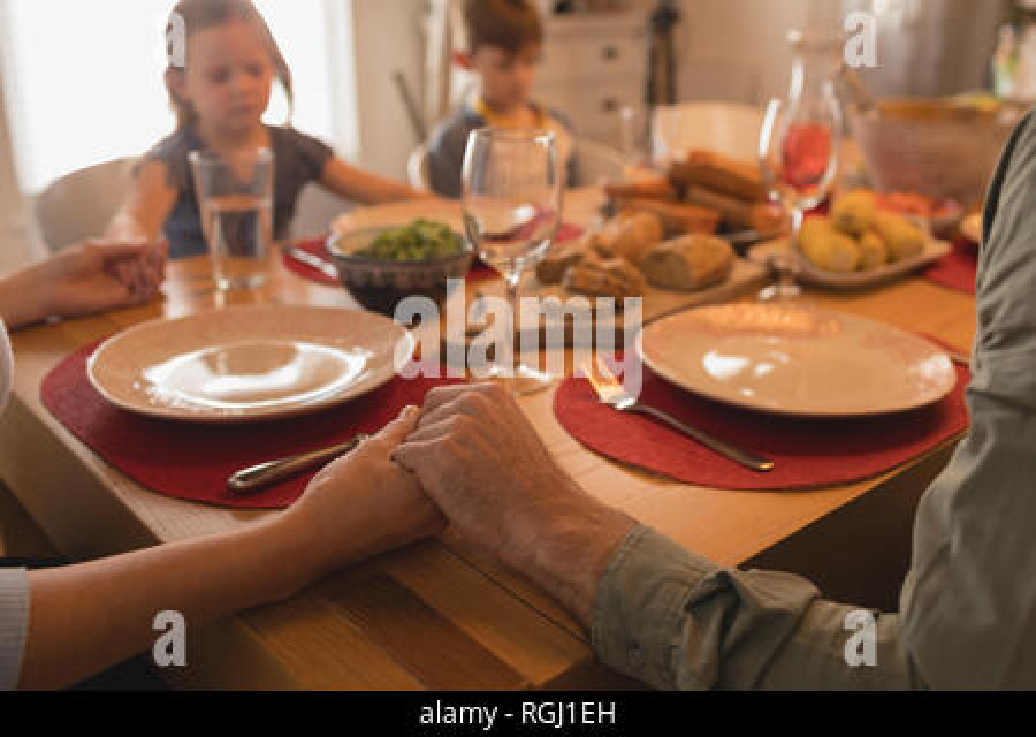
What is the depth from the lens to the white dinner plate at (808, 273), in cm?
128.6
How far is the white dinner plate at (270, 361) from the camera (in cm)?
95.3
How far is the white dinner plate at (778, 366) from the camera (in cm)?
96.6
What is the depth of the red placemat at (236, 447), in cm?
82.7
